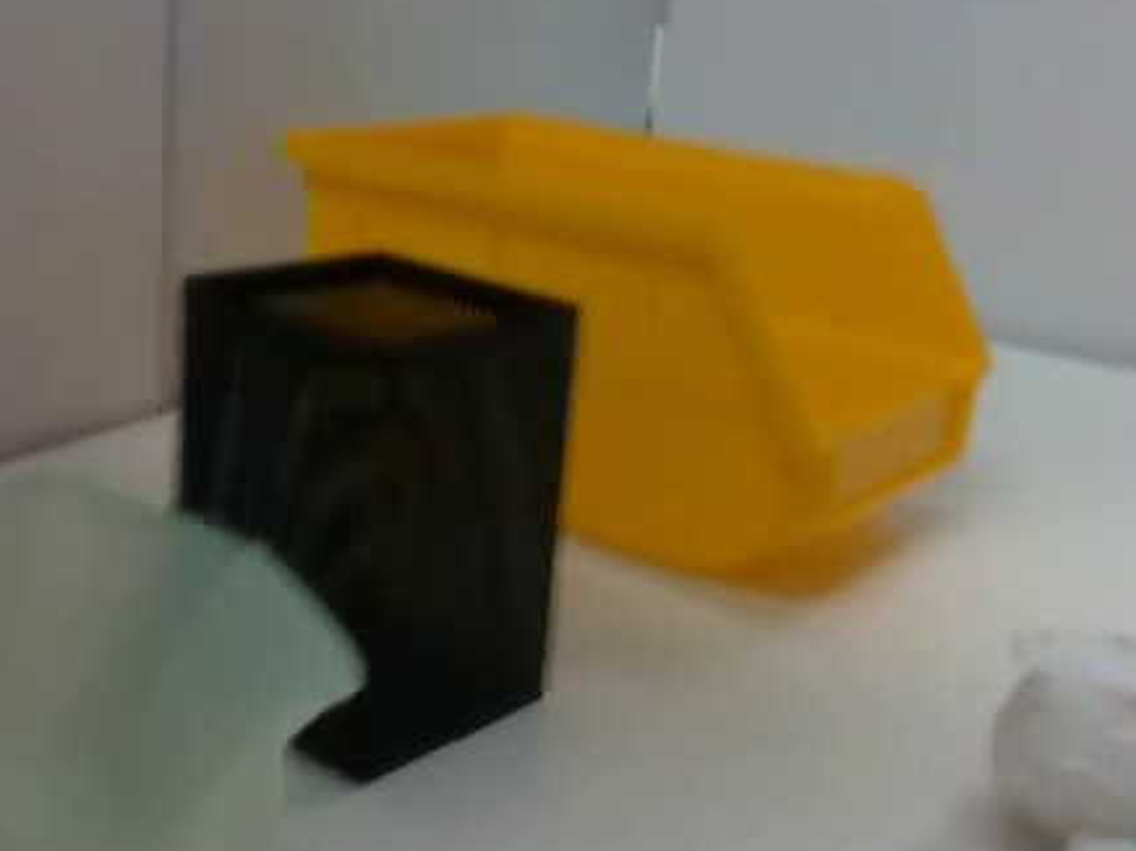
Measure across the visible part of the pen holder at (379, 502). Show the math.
Real size ≈ 13.9 cm
Edge pixels: (365, 782), (383, 257)
Apparent size = √((383 - 365)² + (782 - 257)²) = 525 px
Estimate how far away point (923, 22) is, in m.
0.853
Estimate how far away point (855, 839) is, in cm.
36.5
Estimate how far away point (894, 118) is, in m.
0.869
